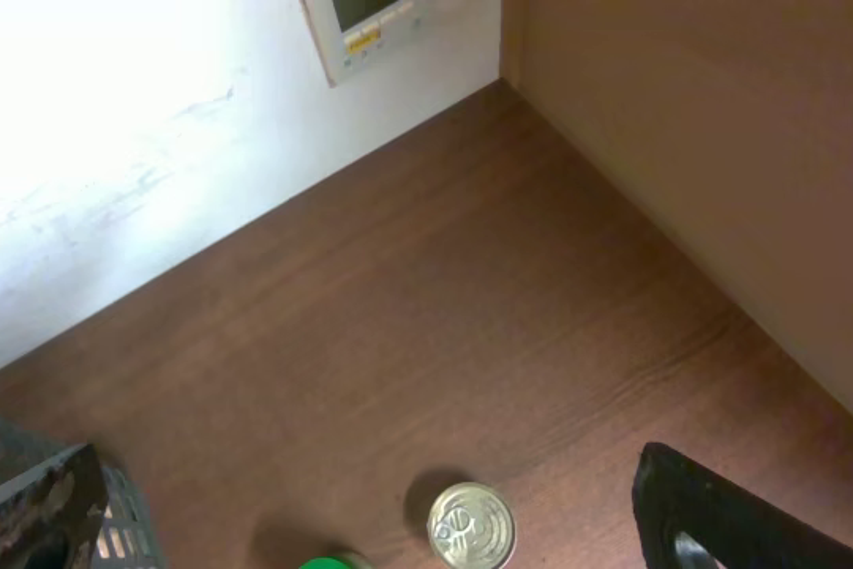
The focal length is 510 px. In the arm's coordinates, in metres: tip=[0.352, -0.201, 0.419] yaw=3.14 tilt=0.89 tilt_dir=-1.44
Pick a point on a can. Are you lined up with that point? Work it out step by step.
Can: pixel (469, 522)
Where the gripper would land if it went straight down: (446, 518)
Gap right in the image ≈ 0.019 m
Gap up in the image ≈ -0.003 m
Image right, in the arm's axes = (cos(yaw), sin(yaw)) = (cos(3.14), sin(3.14)) = (-1.000, 0.002)
Image up, in the arm's axes = (-sin(yaw), cos(yaw)) = (-0.002, -1.000)
Move = gap right · image right + gap up · image up = 0.019 · (-1.000, 0.002) + (-0.003) · (-0.002, -1.000) = (-0.019, 0.003) m
Goal = tip + move = (0.352, -0.201) + (-0.019, 0.003) = (0.333, -0.198) m
Length of the move = √((-0.019)² + 0.003²) = 0.019 m
Lined up (within 0.02 m)? 0.019 < 0.02, so yes
